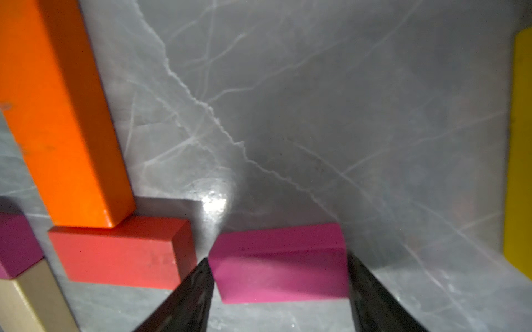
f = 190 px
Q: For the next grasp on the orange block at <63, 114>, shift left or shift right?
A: Left
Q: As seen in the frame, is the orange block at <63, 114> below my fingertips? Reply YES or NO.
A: NO
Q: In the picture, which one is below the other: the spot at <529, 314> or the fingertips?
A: The spot at <529, 314>
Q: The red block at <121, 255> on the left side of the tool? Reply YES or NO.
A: YES
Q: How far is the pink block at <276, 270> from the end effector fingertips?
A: 1.3 centimetres
